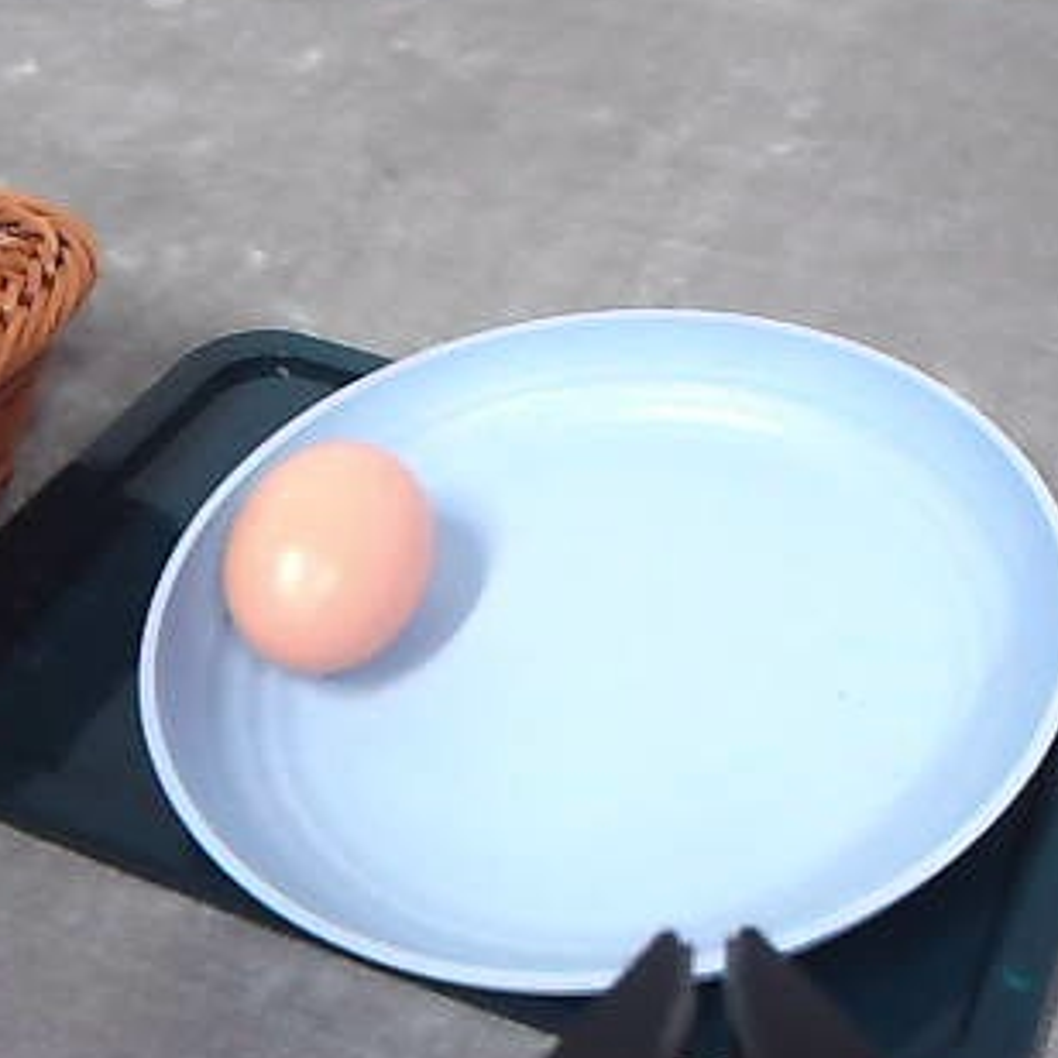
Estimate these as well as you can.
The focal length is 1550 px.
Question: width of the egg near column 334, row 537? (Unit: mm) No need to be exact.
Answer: ~43 millimetres.

